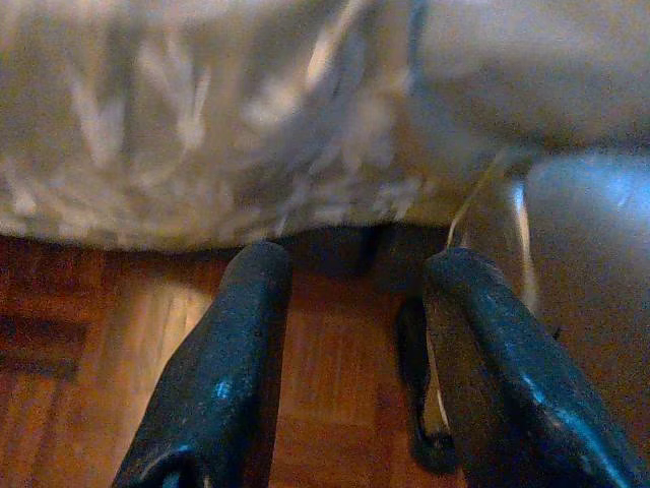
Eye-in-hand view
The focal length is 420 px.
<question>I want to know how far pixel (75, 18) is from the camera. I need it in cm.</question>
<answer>In this image, the depth of pixel (75, 18) is roughly 13.3 cm.</answer>
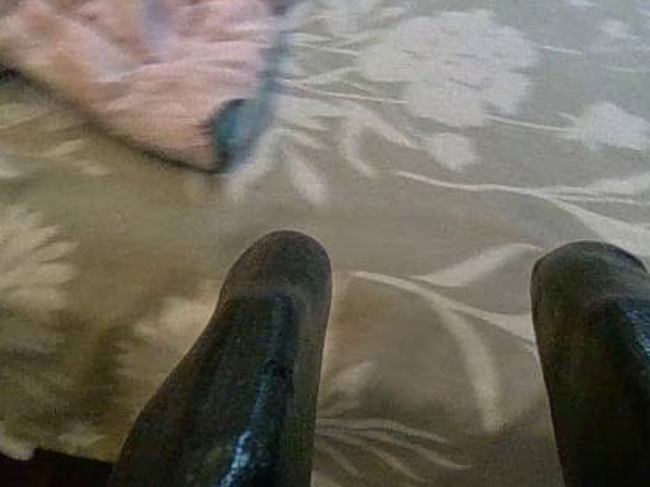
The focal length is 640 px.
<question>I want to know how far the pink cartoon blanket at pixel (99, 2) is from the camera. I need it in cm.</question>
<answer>In this image, the depth of the pink cartoon blanket at pixel (99, 2) is roughly 29.2 cm.</answer>
